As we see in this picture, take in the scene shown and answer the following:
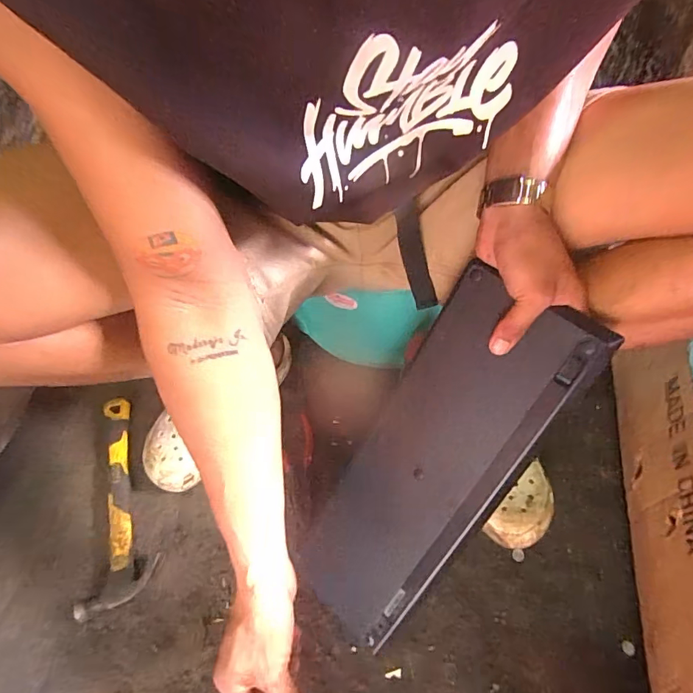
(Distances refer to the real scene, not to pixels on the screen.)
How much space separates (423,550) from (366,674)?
0.16 m

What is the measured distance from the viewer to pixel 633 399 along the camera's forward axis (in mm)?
556

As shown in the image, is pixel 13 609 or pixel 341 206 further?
pixel 13 609

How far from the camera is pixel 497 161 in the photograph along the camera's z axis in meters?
0.38

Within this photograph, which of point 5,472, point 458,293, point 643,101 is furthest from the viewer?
point 5,472

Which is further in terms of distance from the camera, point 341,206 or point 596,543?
point 596,543

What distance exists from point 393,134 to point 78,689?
63.7 cm

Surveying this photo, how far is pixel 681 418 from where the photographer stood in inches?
17.77

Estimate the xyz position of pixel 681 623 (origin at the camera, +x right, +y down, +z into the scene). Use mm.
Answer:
(292, 241, 396)

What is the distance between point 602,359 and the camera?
37.9 cm

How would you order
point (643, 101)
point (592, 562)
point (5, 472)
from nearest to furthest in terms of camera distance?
point (643, 101) → point (592, 562) → point (5, 472)

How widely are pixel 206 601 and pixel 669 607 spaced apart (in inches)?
19.06

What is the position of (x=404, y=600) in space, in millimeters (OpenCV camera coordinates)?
(59, 262, 469)

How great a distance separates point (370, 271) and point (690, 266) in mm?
274

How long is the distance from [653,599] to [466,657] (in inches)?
7.91

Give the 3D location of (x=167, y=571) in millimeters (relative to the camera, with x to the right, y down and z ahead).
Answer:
(-220, 277, 559)

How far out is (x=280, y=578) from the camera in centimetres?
39.1

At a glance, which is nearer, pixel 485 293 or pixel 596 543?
pixel 485 293

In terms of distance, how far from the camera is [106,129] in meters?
0.23

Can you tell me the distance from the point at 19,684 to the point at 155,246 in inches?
20.97

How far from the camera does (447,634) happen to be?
1.674ft

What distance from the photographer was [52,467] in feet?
2.06

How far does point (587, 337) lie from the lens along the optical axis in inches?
14.57
